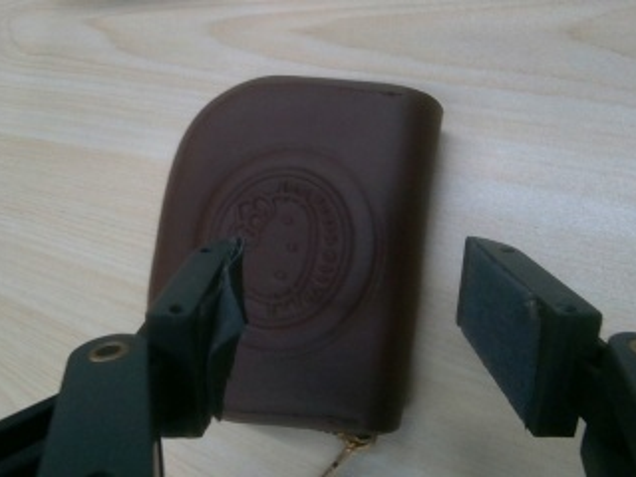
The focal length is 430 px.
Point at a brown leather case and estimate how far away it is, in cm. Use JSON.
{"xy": [301, 173], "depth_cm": 14.3}
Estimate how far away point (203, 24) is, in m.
0.20
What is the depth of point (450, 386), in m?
0.13
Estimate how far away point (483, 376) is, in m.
0.13
